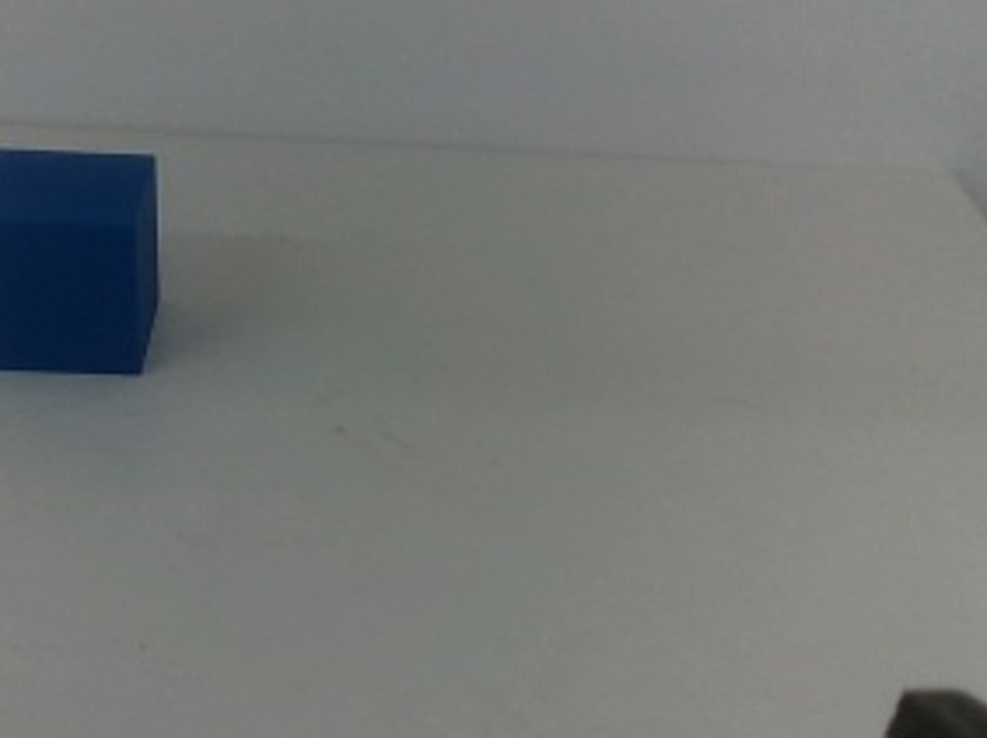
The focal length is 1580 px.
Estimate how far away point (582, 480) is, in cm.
43.1
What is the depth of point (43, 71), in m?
0.645
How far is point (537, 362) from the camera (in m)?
0.490
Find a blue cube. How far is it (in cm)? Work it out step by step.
Location: (57, 215)
Opposite edges: (59, 152), (59, 369)
Size in the image = 369 - 152 = 217 px
Real size ≈ 6.7 cm
Depth = focal length * real size / size in the image = 1580 * 6.7 / 217 = 48.8 cm
